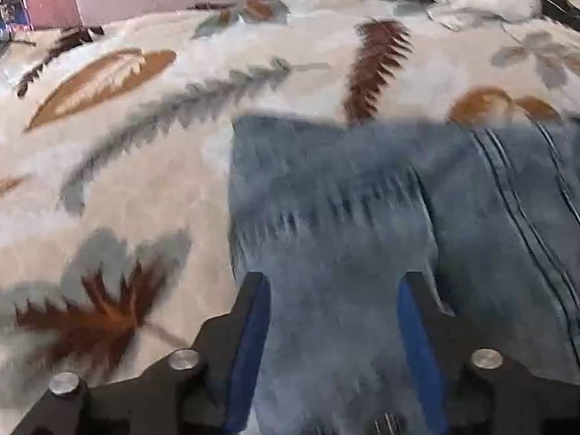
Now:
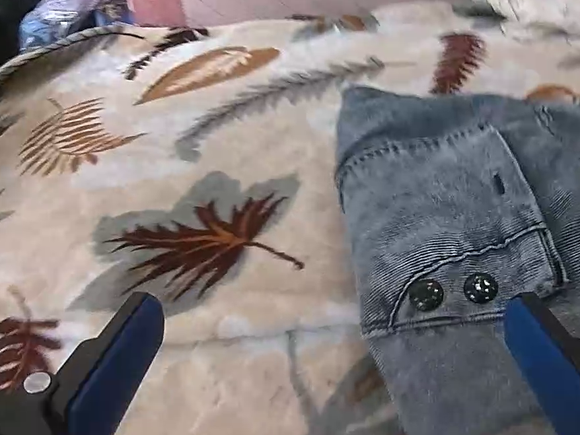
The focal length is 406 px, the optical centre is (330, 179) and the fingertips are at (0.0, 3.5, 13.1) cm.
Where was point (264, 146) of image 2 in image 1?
[153, 189]
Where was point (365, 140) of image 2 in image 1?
[257, 204]
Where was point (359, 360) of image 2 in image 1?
out of view
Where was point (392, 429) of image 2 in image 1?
out of view
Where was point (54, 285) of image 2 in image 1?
out of view
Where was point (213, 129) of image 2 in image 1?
[99, 167]
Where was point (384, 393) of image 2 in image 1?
out of view
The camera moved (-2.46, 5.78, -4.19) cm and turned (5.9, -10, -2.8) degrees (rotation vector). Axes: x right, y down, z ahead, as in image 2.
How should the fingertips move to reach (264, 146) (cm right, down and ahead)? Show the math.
Match in image 1: (153, 189)
Lens distortion: large, but it mostly cancels out here
Corrected for the turn = (153, 189) rotated by (-5.9, 10, 2.8) degrees = (230, 223)
Disparity in y = 223 - 146 = 77 px
Pixels from centre = 223 - 179 = 44 px
Depth = (focal length × move down - pixels from centre × move ahead) / disparity = (406 × 5.78 - 44 × (-4.19)) / 77 = (2346.68 - (-184.36)) / 77 = 2531.04 / 77 = 32.9 cm
Right of the camera = (x - centre x) × depth / focal length = (264 - 330) × 32.9 / 406 = -5.3 cm
Down from the camera = (y - centre y) × depth / focal length = (146 - 179) × 32.9 / 406 = -2.7 cm
From the fingertips = (right, down, depth) - fingertips = (-5.3, -2.7, 32.9) - (0.0, 3.5, 13.1) = (-5.3, -6.2, 19.8) cm
Between the fingers? no
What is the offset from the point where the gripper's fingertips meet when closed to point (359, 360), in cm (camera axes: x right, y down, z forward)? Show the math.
Match in image 1: out of view, so can't triangulate
Depth by eye ≈ 18.1 cm
Right of the camera ≈ 1.4 cm
Down from the camera ≈ 8.7 cm
From the fingertips = (right, down, depth) - fingertips = (1.4, 8.7, 18.1) - (0.0, 3.5, 13.1) = (1.4, 5.2, 5.0) cm
Between the fingers? no
